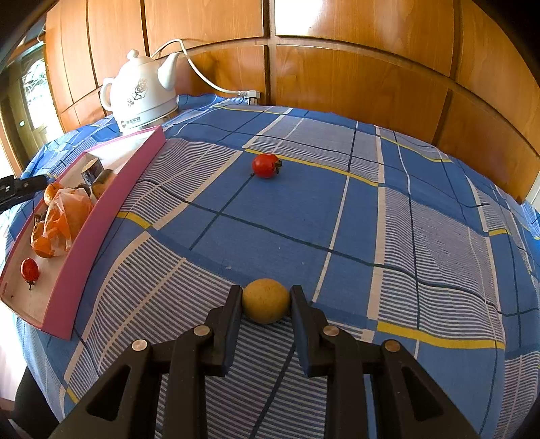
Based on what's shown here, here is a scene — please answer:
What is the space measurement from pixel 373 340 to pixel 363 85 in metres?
0.43

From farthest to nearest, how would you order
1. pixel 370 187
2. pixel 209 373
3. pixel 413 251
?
pixel 370 187
pixel 413 251
pixel 209 373

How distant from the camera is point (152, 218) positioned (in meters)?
0.16

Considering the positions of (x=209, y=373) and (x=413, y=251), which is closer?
(x=209, y=373)

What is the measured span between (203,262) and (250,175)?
0.11 m

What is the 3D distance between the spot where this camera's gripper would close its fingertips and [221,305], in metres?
0.03

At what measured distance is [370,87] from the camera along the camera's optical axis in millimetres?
293

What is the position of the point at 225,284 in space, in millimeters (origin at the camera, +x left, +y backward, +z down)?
(27, -132, 32)

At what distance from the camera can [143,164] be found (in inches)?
8.48

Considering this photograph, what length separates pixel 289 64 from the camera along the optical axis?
1.049 feet

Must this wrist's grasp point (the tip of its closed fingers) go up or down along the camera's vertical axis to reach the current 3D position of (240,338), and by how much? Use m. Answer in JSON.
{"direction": "down", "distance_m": 0.022}

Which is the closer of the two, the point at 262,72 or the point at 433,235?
the point at 433,235

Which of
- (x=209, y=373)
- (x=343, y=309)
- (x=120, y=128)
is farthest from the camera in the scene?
(x=120, y=128)

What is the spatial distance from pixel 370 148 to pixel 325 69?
0.21m

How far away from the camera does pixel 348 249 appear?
149 mm

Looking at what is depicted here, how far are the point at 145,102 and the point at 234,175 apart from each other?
29.8cm

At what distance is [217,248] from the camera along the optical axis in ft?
0.49

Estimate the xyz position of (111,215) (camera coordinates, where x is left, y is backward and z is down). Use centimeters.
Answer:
(14.9, -15.9, -2.0)

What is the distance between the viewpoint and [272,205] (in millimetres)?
180

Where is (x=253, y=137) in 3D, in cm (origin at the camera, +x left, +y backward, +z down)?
(1.8, -26.9, -13.8)

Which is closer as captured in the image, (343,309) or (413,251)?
(343,309)

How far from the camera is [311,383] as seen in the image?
0.09 meters

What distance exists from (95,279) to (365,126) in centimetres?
44.2

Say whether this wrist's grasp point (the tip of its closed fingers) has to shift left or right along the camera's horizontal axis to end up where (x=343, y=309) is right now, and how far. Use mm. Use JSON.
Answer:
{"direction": "right", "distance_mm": 47}

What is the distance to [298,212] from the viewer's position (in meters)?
0.17

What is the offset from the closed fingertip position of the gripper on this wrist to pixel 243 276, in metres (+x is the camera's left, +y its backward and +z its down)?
(0.016, -0.007, -0.010)

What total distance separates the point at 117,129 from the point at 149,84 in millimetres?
190
